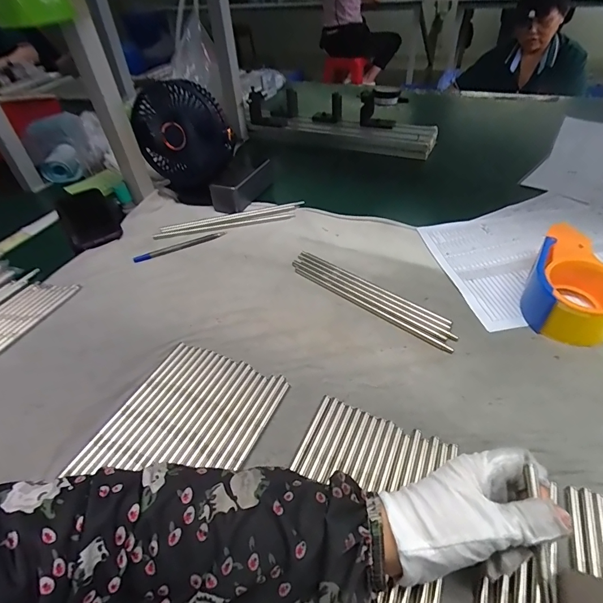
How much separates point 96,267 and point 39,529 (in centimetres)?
43.1

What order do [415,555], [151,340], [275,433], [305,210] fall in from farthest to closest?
[305,210]
[151,340]
[275,433]
[415,555]

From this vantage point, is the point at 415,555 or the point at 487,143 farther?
the point at 487,143

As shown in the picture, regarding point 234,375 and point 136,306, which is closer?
point 234,375

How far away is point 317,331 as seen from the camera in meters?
0.45

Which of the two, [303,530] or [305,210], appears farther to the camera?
[305,210]

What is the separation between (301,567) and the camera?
0.23 m

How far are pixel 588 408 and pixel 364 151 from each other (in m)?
0.64

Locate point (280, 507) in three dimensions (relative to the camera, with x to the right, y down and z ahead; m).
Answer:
(-0.014, 0.131, 0.242)

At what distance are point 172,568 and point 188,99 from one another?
62.0 cm

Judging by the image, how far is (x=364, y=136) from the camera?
0.84 m

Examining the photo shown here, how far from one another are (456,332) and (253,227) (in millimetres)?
368

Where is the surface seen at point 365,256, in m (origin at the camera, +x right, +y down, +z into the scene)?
(0.093, -0.065, 0.550)

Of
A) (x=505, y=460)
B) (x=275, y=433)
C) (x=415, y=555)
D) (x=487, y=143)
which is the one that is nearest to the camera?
(x=415, y=555)

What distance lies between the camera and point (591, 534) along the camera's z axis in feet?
0.91

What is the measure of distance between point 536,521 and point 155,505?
228mm

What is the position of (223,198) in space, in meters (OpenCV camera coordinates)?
(-0.134, -0.177, 0.652)

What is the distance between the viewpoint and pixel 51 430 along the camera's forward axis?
15.25 inches

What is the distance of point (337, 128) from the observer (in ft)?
2.92

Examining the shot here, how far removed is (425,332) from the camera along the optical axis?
43.3 cm

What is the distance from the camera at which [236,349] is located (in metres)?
0.44

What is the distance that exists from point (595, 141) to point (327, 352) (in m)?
0.79

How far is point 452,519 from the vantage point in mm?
230
